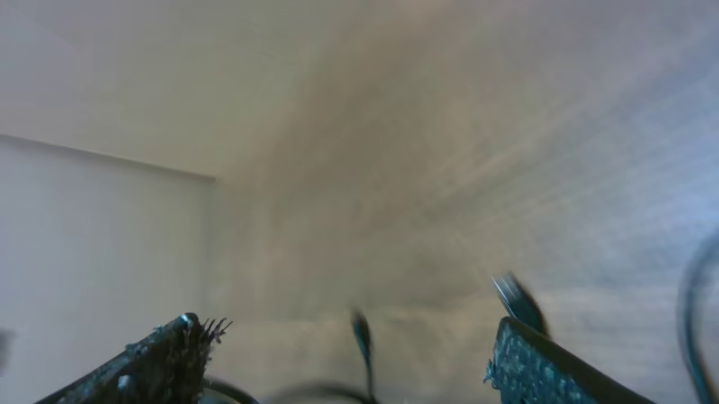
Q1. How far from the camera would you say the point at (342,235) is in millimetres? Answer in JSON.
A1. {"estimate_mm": 451}

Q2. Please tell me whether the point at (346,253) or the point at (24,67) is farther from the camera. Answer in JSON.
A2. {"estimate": "point at (24,67)"}

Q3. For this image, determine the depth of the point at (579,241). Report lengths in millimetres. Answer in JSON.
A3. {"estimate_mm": 230}

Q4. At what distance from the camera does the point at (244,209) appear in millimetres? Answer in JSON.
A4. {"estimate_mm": 767}

